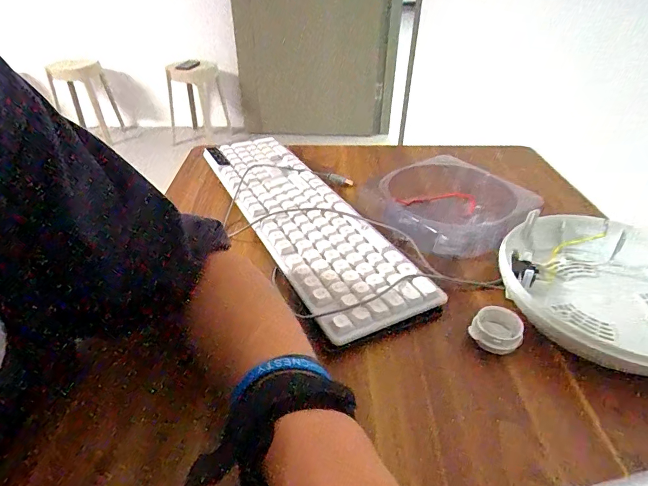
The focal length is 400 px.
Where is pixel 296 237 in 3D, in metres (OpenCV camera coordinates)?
(-0.030, -0.006, 0.444)

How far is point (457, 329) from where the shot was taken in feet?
1.187

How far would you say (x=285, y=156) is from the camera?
2.027 feet

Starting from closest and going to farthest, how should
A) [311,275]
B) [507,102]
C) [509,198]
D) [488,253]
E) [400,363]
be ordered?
1. [400,363]
2. [311,275]
3. [488,253]
4. [509,198]
5. [507,102]

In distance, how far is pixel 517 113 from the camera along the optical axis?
2.002 ft

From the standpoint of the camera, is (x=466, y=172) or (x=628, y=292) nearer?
(x=628, y=292)

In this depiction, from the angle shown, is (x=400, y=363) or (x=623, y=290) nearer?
(x=400, y=363)

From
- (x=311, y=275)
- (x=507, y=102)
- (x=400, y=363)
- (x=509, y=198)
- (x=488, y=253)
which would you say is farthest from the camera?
(x=507, y=102)

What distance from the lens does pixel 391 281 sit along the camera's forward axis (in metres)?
0.387

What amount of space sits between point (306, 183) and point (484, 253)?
0.797 feet

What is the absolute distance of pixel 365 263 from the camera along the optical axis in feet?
1.335

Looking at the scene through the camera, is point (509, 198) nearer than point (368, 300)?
No

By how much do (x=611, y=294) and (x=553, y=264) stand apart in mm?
57

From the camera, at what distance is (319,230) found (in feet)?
1.497

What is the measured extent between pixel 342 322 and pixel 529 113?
1.565 ft

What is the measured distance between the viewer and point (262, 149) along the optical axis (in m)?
0.637

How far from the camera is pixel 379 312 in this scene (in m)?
0.358

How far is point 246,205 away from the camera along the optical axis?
504 mm

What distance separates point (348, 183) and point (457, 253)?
0.196 m

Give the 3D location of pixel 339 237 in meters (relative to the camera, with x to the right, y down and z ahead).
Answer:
(0.017, -0.006, 0.446)

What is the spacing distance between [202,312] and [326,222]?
227 mm

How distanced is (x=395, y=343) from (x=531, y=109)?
453mm

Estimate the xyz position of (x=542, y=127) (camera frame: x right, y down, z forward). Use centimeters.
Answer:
(35.9, -19.0, 66.1)
